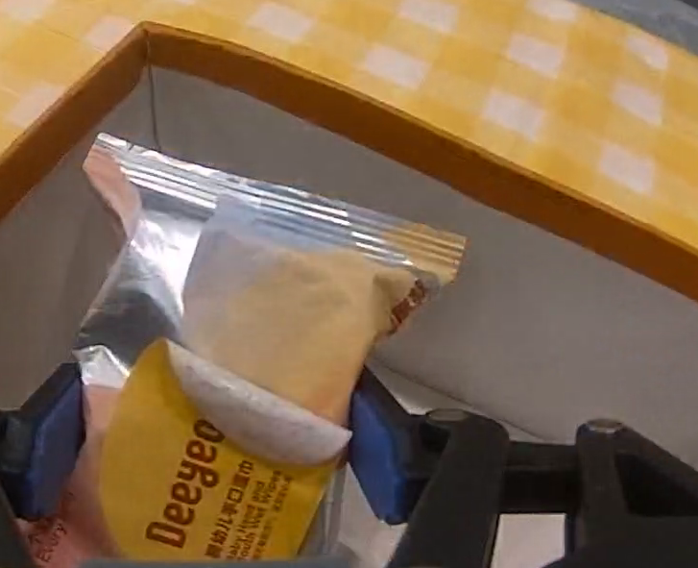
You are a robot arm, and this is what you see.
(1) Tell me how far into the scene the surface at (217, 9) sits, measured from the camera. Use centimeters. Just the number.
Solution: 34.0
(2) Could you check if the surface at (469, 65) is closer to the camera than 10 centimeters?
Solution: No
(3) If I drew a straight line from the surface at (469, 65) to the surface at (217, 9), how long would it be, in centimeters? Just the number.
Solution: 13.0
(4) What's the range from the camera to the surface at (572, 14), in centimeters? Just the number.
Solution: 38.3
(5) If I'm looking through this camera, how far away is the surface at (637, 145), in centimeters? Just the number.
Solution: 33.0
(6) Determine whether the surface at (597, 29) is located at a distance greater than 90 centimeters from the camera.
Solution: No
